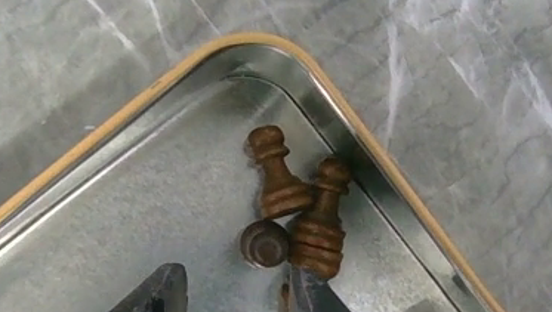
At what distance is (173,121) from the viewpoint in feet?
0.680

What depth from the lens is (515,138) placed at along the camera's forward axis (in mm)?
217

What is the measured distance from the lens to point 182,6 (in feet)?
0.699

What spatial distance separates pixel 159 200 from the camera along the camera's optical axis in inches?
8.07

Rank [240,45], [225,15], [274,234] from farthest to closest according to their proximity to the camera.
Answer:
[225,15], [274,234], [240,45]

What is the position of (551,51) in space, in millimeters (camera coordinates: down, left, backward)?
(-35, -93, -221)

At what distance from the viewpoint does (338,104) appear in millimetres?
158

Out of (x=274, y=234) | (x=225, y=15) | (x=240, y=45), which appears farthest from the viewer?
(x=225, y=15)

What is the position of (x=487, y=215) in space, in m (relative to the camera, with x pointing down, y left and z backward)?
(0.020, -0.070, -0.214)

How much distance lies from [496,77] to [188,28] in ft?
0.340

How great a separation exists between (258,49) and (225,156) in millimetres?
53

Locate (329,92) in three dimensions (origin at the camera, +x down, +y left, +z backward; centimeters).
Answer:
(-1.5, -1.3, -15.8)

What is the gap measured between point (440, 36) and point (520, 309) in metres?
0.095

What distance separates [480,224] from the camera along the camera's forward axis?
21.4 centimetres

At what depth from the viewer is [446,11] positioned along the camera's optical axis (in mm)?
219

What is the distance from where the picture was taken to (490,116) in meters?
0.217

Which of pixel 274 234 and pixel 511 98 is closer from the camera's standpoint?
pixel 274 234

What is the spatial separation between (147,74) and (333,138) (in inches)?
2.51

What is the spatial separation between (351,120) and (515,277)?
0.320 ft

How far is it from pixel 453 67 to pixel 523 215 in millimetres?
55

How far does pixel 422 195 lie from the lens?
0.700 feet

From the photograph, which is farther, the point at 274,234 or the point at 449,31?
the point at 449,31
